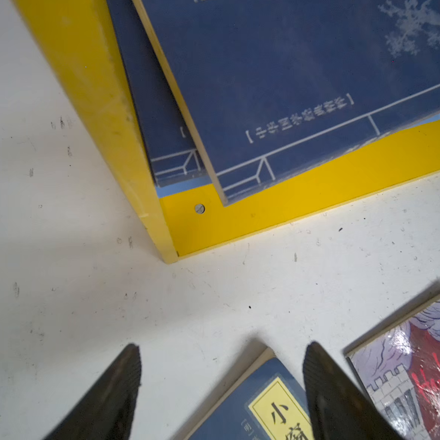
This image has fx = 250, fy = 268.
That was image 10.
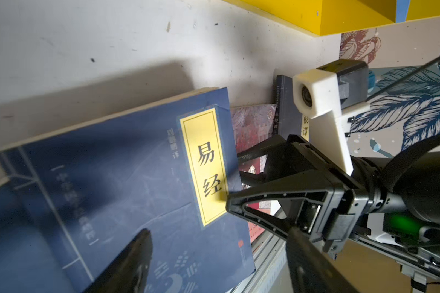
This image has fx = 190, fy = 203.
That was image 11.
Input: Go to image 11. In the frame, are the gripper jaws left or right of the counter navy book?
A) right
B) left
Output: A) right
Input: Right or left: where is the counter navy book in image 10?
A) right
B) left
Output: A) right
